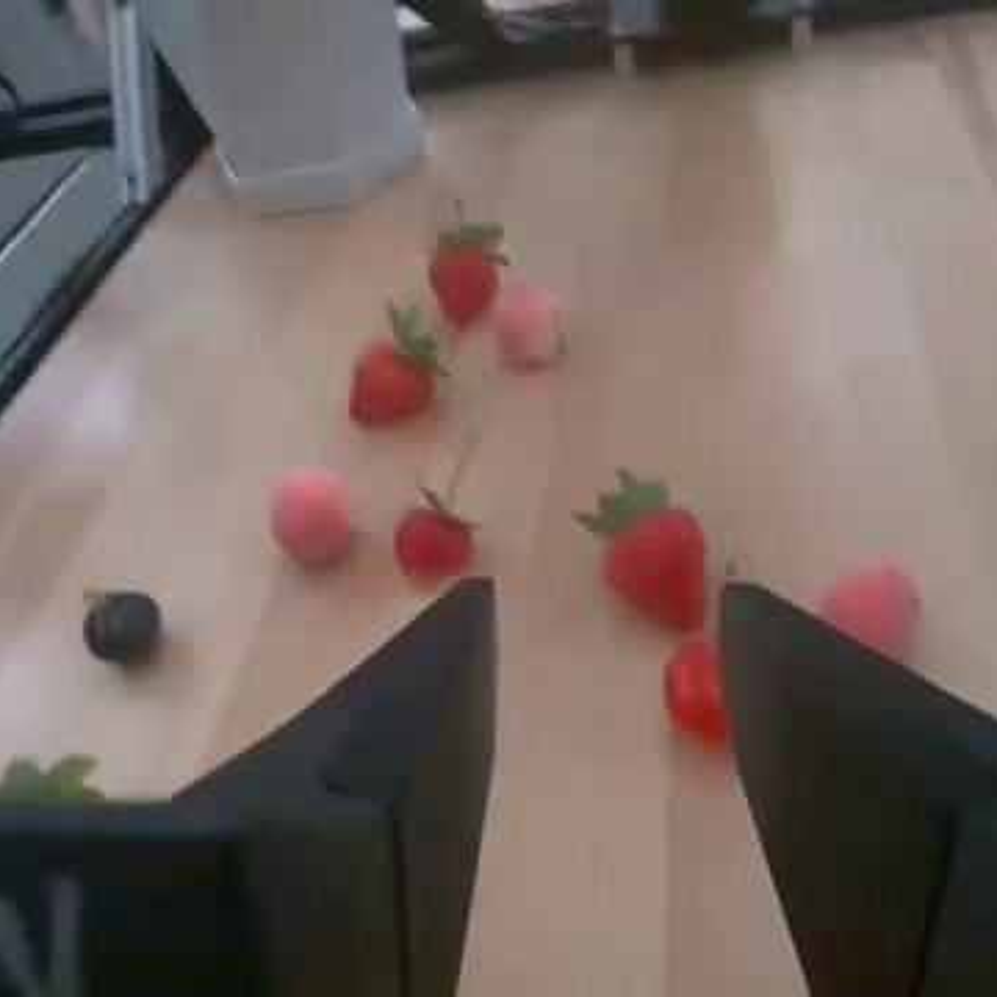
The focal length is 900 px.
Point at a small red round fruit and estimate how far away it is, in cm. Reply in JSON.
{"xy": [696, 674], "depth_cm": 24.2}
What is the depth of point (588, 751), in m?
0.254
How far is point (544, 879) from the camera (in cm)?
23.0
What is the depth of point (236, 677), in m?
0.297
